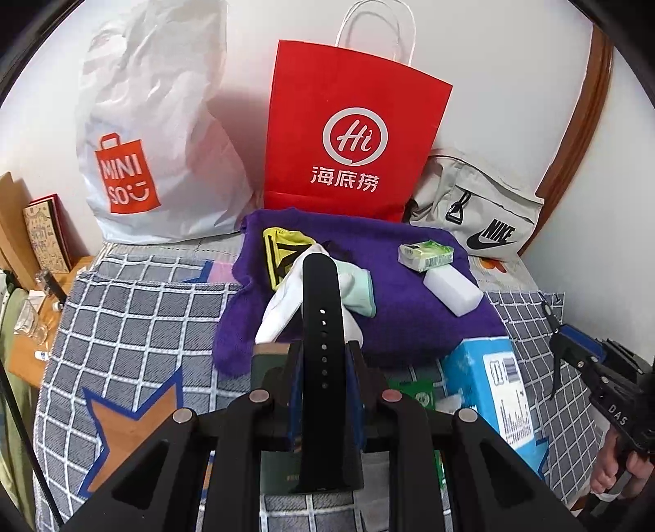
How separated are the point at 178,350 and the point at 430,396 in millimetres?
267

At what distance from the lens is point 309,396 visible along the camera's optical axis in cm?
10.0

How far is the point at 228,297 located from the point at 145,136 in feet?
0.66

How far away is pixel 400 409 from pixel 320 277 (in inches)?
3.32

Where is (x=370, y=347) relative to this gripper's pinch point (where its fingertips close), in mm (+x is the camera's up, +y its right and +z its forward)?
(-26, 45, 104)

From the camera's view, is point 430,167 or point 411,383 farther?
point 430,167

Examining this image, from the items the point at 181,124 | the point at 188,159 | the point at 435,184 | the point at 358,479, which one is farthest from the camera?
the point at 435,184

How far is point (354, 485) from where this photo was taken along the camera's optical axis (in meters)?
0.08

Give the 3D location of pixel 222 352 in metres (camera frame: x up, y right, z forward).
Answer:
(-0.060, -0.090, 0.205)

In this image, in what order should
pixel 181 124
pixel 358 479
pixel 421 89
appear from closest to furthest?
pixel 358 479, pixel 181 124, pixel 421 89

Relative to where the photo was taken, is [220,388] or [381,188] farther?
[381,188]

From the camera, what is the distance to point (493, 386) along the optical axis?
20.0cm

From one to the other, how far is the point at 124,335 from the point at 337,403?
0.832 feet

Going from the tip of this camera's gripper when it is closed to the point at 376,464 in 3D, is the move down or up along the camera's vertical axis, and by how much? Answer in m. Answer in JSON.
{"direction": "down", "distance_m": 0.135}

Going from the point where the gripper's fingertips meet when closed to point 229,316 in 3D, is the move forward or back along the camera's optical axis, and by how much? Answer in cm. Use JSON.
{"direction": "forward", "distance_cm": 8.9}

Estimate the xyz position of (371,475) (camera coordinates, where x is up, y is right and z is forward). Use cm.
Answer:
(-17.7, 4.4, 18.1)

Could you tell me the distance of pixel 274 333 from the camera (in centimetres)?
20.2

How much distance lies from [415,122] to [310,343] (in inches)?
12.10

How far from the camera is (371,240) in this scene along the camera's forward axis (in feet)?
1.24

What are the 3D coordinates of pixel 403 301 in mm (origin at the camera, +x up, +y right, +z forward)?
(-22, 104, 320)

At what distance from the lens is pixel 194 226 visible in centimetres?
28.4

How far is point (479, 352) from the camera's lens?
0.22 meters

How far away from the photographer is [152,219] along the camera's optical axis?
0.807 ft

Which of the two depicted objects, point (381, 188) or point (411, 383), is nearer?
point (411, 383)

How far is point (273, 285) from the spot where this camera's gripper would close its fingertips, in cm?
15.7

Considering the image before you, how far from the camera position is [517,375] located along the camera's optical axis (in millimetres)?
211

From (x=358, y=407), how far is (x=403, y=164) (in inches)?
13.07
